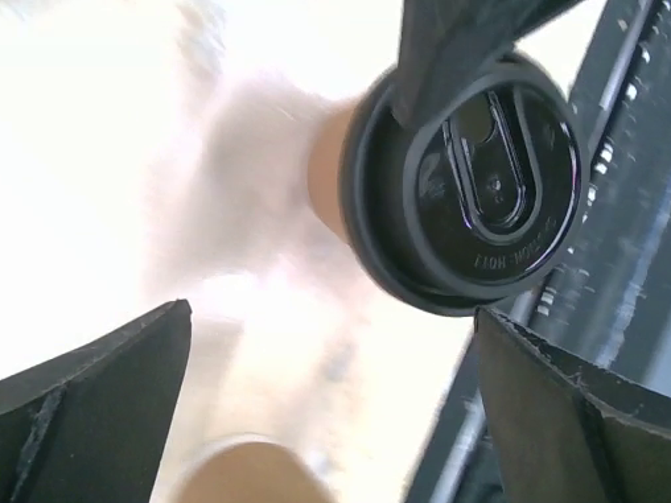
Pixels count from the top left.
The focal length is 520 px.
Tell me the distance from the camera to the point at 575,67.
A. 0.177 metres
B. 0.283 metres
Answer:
B.
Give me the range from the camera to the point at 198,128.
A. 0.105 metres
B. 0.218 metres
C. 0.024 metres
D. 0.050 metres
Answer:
B.
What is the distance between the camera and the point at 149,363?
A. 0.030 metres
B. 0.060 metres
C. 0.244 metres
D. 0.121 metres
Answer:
D.
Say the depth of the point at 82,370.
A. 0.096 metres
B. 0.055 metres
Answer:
A.
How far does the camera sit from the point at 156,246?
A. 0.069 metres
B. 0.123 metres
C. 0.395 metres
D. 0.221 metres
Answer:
D.
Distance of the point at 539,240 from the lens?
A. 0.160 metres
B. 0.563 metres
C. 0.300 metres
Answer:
A.
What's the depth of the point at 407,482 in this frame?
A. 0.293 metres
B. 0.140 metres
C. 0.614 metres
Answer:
A.
